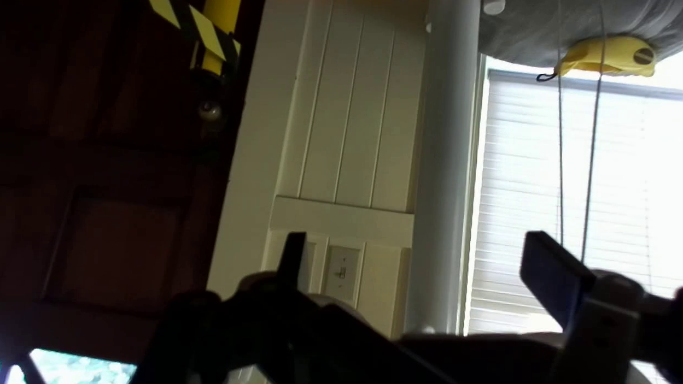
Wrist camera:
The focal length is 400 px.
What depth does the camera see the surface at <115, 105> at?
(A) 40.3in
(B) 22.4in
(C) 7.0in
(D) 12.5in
(A)

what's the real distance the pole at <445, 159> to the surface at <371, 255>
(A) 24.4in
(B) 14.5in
(A)

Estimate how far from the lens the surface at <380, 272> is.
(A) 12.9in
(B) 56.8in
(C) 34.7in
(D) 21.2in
(C)

